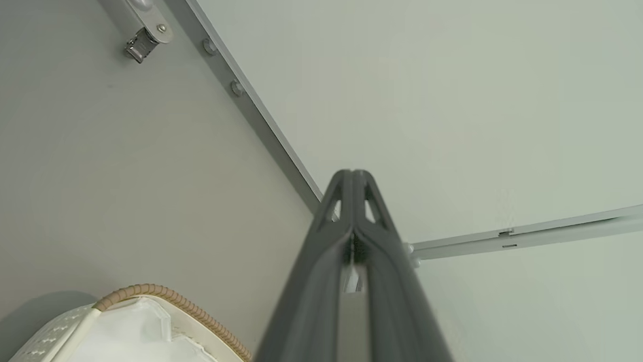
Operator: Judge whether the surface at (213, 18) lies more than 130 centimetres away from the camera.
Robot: no
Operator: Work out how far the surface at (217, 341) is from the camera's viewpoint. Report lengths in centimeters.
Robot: 42.5
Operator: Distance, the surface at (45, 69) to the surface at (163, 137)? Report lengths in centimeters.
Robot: 17.1
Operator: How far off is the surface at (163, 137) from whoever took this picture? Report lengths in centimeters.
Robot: 53.4
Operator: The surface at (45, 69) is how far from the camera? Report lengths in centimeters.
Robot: 39.8
